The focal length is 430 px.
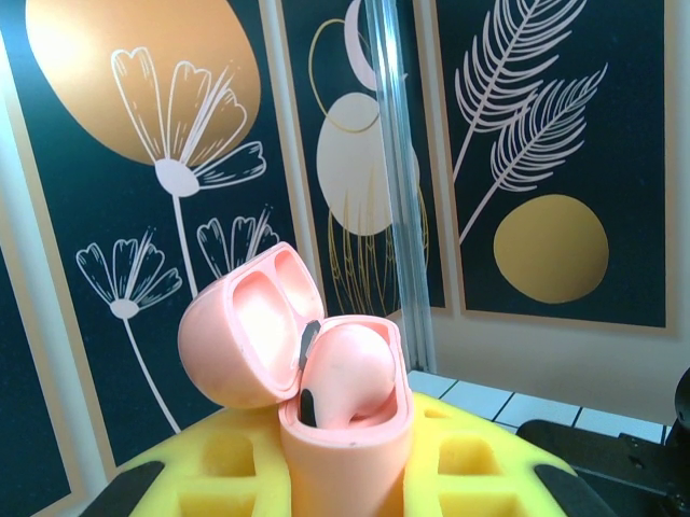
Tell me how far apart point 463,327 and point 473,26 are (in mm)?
528

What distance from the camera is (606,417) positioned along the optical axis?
1.969ft

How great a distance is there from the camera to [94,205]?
434 millimetres

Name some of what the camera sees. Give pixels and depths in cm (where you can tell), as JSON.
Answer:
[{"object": "salmon-pink charging case", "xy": [345, 430], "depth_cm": 6.3}, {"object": "lid", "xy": [253, 334]}]

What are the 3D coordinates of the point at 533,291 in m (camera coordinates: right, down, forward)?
(0.323, 0.052, 0.721)

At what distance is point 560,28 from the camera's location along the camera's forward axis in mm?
607

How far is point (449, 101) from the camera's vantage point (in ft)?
2.423

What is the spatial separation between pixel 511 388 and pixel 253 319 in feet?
2.653

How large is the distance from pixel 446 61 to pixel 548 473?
30.50 inches

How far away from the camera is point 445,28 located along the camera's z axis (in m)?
0.713

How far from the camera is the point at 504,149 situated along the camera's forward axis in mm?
699

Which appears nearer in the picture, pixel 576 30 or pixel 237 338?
pixel 237 338

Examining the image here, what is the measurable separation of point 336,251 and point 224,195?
0.747ft

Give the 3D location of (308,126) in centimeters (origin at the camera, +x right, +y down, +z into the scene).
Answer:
(-5.3, -20.8, 66.0)

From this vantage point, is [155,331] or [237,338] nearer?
[237,338]

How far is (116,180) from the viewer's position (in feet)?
1.479

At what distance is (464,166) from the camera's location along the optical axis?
749 millimetres
